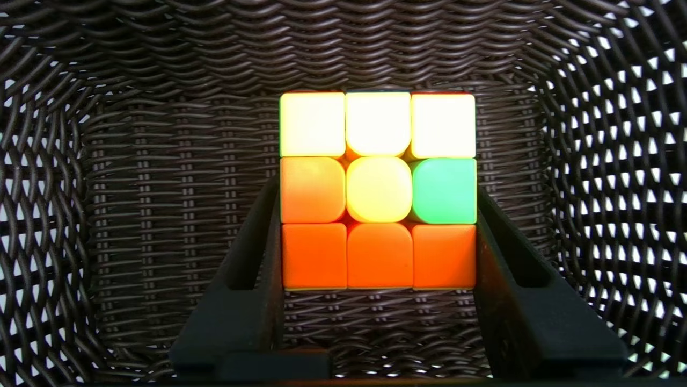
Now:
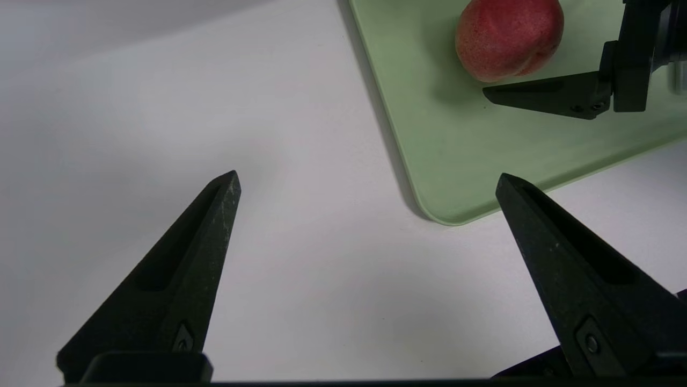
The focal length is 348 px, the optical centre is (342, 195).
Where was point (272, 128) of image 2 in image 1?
out of view
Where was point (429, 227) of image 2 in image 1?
out of view
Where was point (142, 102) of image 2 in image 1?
out of view
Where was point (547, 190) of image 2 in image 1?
out of view
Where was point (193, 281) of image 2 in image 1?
on the gripper
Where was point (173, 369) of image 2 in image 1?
on the gripper
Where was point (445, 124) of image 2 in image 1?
out of view
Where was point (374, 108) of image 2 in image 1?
out of view
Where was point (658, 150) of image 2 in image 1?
out of view
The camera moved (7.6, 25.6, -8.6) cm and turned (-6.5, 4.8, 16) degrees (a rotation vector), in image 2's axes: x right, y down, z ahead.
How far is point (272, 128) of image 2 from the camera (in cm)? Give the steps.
Same point in image 1: out of view, so can't triangulate
Estimated depth ≈ 28.0 cm
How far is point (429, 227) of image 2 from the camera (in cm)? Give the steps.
Same point in image 1: out of view, so can't triangulate
Estimated depth ≈ 29.6 cm
